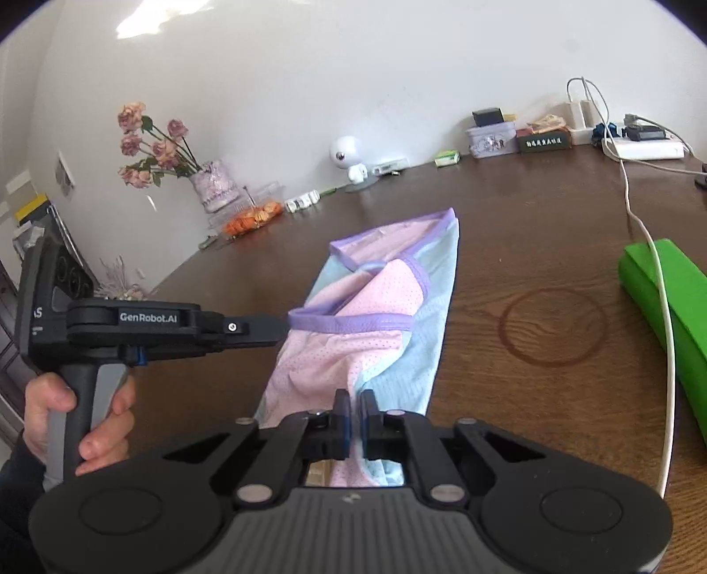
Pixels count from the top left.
Question: I'm trying to tell which is farther from the camera, the point at (88,233) or the point at (175,182). Reply in plain English.
Answer: It's the point at (88,233).

Question: Between the point at (560,481) and the point at (175,182), how far is it (inches)? Reply in plain English.
Answer: About 58.6 in apart.

Question: Tell me the distance between the camera and the point at (565,135). Answer in inches. Reply in plain English.
Answer: The camera is 17.6 in from the point at (565,135).

Question: What distance separates the point at (141,199) from the camera (inches)? Reply in plain English.
Answer: The point at (141,199) sits about 52.7 in away.

Question: How far back from the lens is the point at (468,371) (inches)? Reply in plain English.
Answer: Roughly 7.8 in from the viewpoint.

Question: how far apart the point at (468,371) and the point at (565,135)
Answer in inches. Reply in plain English.
Answer: The distance is about 21.7 in.

Question: If you measured from the camera, how much farther would the point at (406,328) be than the point at (560,481) (inches)? Reply in plain English.
Answer: Around 6.4 in, I think.

Question: Compute the norm of the vector from the point at (406,328) to the point at (88,233). Answer in inches. Reply in plain English.
Answer: The distance is about 110.6 in.

